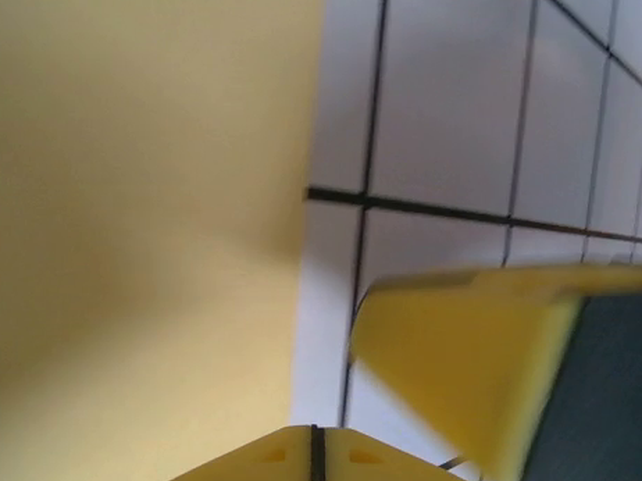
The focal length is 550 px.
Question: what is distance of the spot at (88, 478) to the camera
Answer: 10.9 cm

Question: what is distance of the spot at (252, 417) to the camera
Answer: 14.1 cm

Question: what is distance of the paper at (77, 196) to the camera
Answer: 10.3 cm

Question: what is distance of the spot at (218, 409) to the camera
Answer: 13.2 cm

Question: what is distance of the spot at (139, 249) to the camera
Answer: 11.3 cm

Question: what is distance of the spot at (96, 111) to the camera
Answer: 10.4 cm

